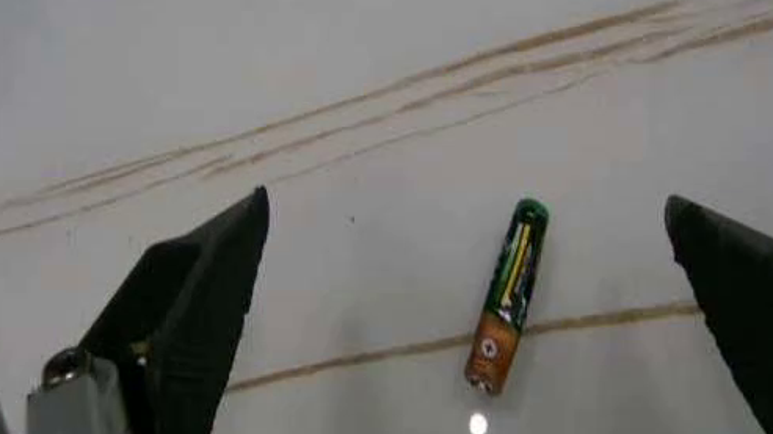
### What is the depth value of the battery (cm)? No need to be exact.
14 cm

### What's the grasp width for the battery (cm)? No need to be exact.
1 cm

